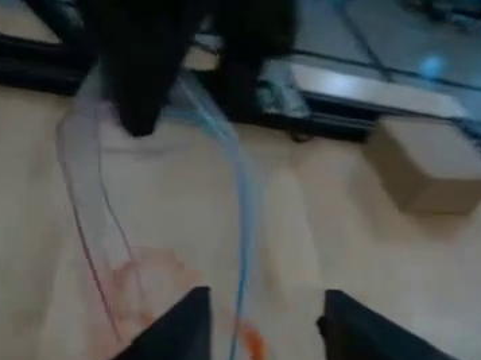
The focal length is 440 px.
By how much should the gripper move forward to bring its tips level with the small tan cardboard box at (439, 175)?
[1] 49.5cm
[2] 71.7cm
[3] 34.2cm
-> 3
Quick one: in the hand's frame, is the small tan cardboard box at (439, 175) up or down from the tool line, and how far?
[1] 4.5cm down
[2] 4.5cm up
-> 1
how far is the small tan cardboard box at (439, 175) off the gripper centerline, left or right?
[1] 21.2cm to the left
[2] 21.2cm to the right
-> 2
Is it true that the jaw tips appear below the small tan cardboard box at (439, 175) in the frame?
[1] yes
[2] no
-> 1
